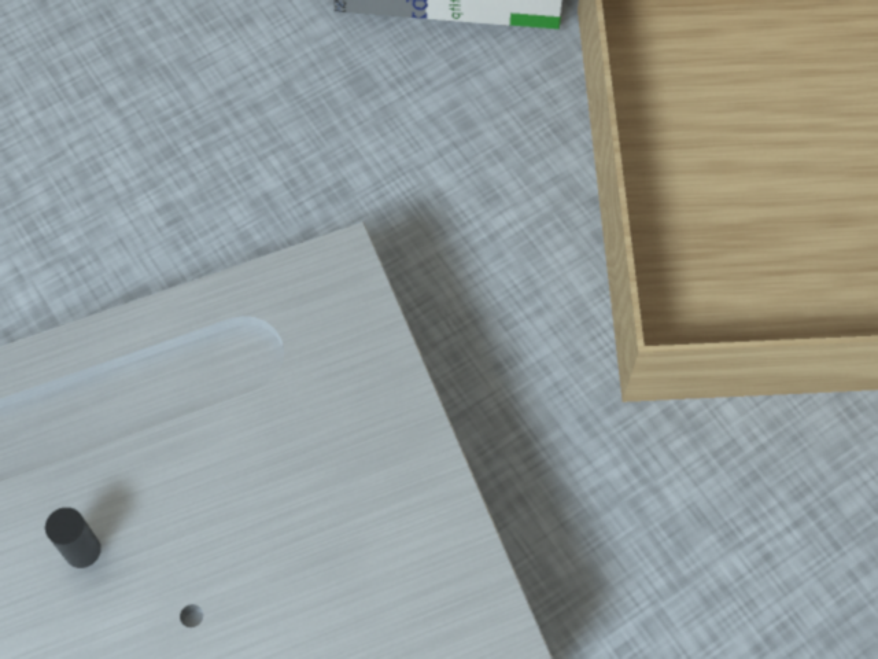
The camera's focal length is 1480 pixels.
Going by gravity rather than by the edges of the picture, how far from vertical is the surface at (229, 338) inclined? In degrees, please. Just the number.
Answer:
90
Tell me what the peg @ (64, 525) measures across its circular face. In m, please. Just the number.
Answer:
0.01
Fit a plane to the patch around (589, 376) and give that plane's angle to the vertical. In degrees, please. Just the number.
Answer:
90
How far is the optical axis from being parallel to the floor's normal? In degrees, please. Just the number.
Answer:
25
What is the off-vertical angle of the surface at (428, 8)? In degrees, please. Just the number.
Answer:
16
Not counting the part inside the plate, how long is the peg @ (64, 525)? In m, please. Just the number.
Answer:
0.02
